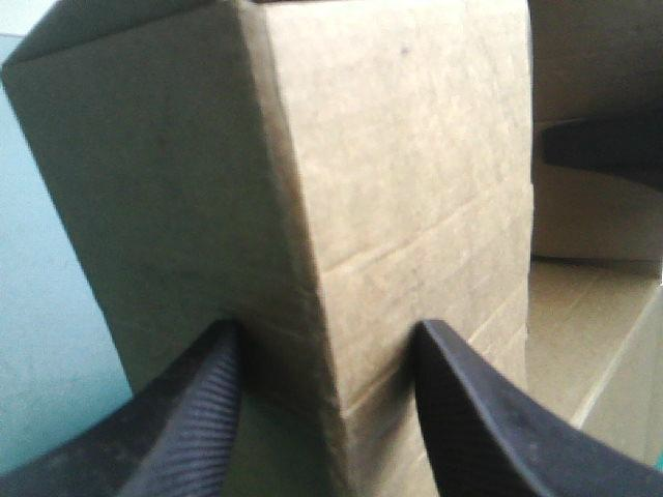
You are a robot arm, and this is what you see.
Q1. Report the point-to-point distance between the spot at (40, 375) and the spot at (529, 456). In centimetres, please. No need to be exact. Return JSON.
A1. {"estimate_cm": 32}

Q2. How much greater is the camera distance to the spot at (598, 345) than to the spot at (177, 422) in centimetres? No need to be exact. Return JSON.
A2. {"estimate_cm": 16}

Q3. Depth of the spot at (529, 456) from the viewer in centimetres? No need to be exact. Return JSON.
A3. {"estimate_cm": 7}

Q4. Camera-to-spot at (483, 428) range in centimetres? No need to be exact. Return JSON.
A4. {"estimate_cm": 8}

